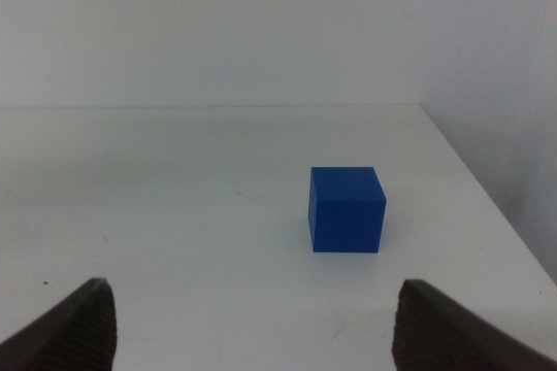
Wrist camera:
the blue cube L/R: Right.
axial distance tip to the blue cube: 22.7 centimetres.
